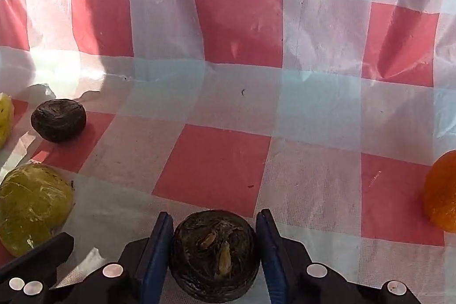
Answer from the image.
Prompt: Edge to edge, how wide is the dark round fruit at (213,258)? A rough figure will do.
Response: 4cm.

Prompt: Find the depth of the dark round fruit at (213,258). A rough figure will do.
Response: 10cm.

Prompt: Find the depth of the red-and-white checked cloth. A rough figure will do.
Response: 16cm.

